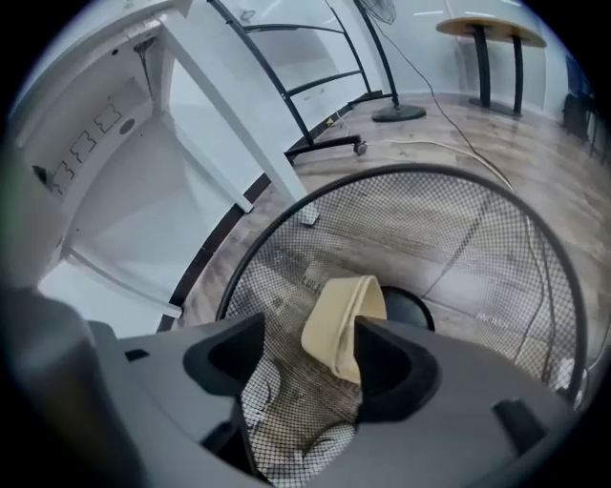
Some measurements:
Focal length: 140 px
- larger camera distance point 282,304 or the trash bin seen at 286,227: trash bin seen at 286,227
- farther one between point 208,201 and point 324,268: point 208,201
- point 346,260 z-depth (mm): 366
